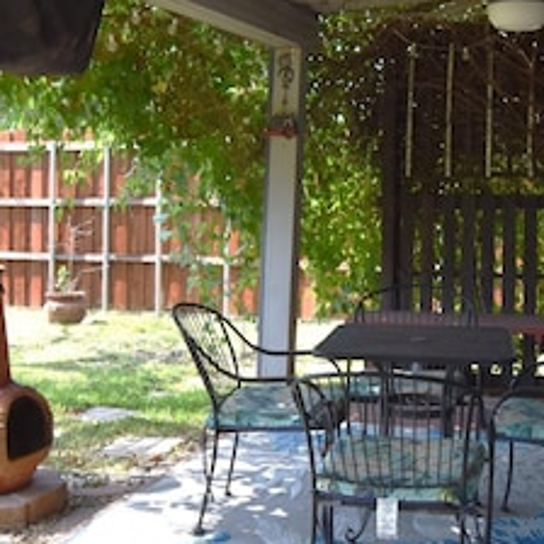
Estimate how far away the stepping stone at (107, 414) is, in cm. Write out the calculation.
Edge pixels: (80, 416), (135, 412)
Actual span ≈ 32.3 cm
Apparent span = √((135 − 80)² + (416 − 412)²) = 55 px
Focal length ≈ 960 px
Distance = focal length × actual span ÷ apparent span = 960 × 32.3 ÷ 55 = 563.8 cm
